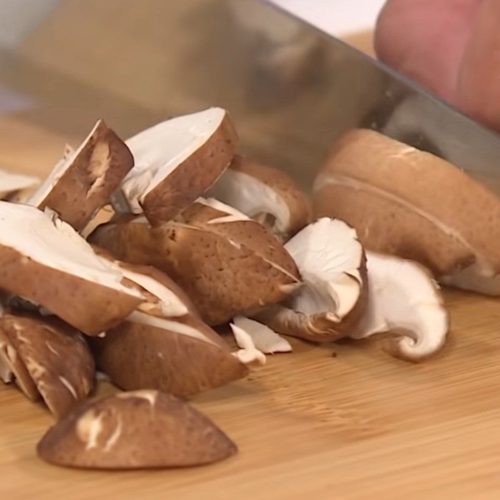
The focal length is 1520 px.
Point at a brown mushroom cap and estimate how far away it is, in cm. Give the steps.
Pixel: (209, 259)
Edge pixels: (97, 229), (297, 283)
Size in pixels = √((297 - 97)² + (283 - 229)²) = 207 px
Real size ≈ 4.3 cm
Distance = focal length × real size / size in pixels = 1520 × 4.3 / 207 = 31.6 cm
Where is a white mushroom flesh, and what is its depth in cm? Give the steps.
Pixel: (164, 152)
Edge pixels: (114, 202), (219, 107)
Size in pixels = √((219 - 114)² + (202 - 107)²) = 142 px
Real size ≈ 3.1 cm
Distance = focal length × real size / size in pixels = 1520 × 3.1 / 142 = 33.2 cm
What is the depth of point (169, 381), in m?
0.29
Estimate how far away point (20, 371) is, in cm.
28.9
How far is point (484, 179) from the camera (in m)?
0.34
